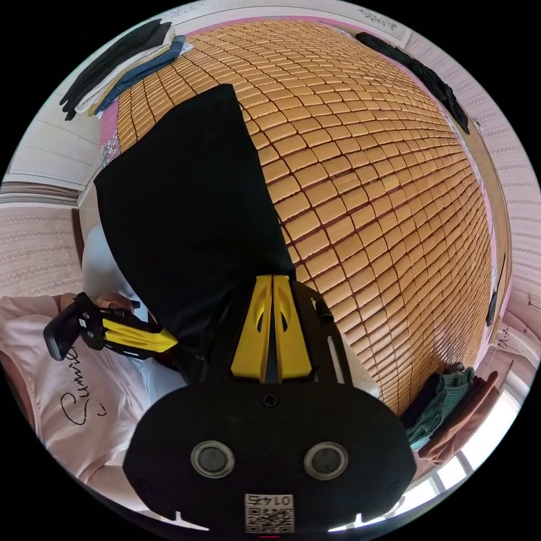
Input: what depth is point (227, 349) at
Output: 66 mm
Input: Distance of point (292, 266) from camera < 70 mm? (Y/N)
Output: N
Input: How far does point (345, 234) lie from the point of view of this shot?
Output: 175 mm
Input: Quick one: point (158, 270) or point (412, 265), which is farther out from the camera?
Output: Point (412, 265)
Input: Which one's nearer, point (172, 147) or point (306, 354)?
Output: Point (306, 354)
